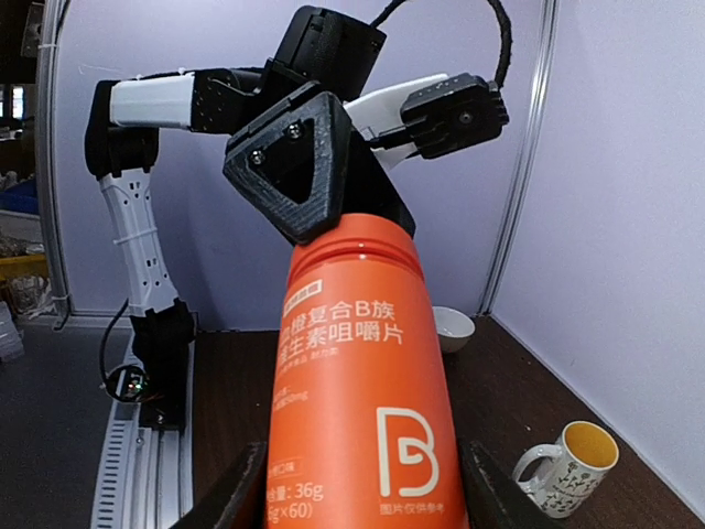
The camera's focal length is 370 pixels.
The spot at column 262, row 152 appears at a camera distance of 16.4 cm.
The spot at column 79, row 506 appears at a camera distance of 29.0 cm.
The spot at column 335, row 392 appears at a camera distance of 8.1 cm.
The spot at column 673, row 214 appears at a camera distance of 48.7 cm.
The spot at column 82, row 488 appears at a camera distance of 31.3 cm.
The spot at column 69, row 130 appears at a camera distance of 49.8 cm.
